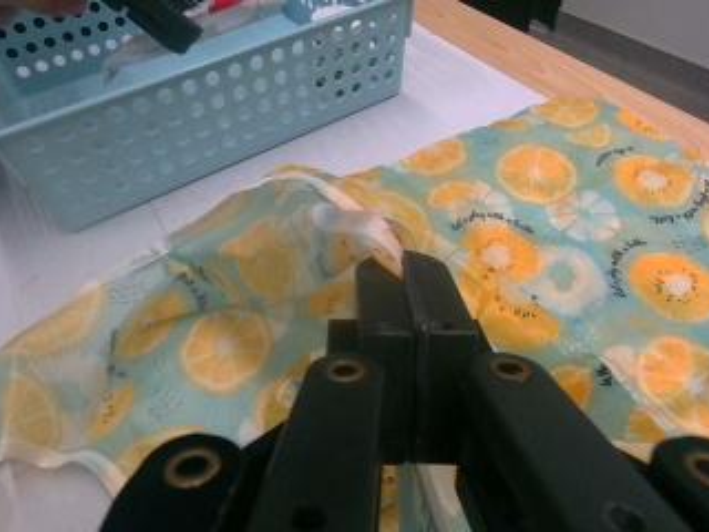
How far does the camera sit from the fruit-print cloth bag at pixel [594, 222], in mm? Use a full sentence.
The distance between the lens and the fruit-print cloth bag at pixel [594, 222] is 289 mm.
Is distance camera to pixel [639, 395] smaller than 300 mm? Return a boolean.
True
Is pixel [597, 369] nearer the camera than pixel [495, 364] is? Return a boolean.
False
Depth of pixel [262, 415] from the viewer, in mm? Use a full sentence.
Seen from the camera, pixel [262, 415] lies at a depth of 226 mm.
